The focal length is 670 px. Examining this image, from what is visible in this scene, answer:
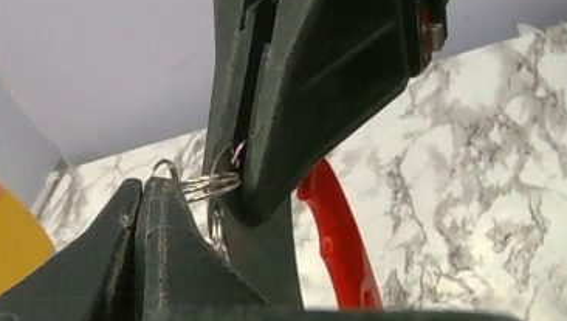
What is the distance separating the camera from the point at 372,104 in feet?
0.73

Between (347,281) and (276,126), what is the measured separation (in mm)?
69

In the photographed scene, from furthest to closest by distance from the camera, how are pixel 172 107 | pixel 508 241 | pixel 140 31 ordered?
1. pixel 172 107
2. pixel 140 31
3. pixel 508 241

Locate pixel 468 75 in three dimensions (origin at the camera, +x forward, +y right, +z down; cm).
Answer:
(73.3, 18.9, -9.0)

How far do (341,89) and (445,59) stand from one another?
58.2 centimetres

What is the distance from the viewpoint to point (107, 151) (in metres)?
1.01

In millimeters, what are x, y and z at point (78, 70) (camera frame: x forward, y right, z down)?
(914, -291, -127)

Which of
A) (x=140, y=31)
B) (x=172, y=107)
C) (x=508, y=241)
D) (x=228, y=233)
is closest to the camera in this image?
(x=228, y=233)

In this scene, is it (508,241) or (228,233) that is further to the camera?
(508,241)

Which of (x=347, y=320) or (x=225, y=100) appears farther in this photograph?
(x=225, y=100)

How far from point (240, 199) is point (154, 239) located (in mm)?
85

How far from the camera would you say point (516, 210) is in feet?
1.87

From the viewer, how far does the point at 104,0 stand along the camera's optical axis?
83.3 centimetres

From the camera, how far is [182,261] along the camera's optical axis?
9.5cm

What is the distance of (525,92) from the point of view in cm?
67.2

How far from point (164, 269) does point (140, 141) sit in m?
0.92

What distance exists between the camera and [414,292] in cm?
54.9

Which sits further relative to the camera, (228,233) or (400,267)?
(400,267)

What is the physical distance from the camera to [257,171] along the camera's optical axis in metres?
0.19

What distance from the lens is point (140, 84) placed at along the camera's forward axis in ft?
3.00

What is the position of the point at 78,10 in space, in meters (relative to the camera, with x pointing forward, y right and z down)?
(0.847, -0.271, -0.198)

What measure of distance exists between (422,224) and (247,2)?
434 mm

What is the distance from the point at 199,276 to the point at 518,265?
478 mm
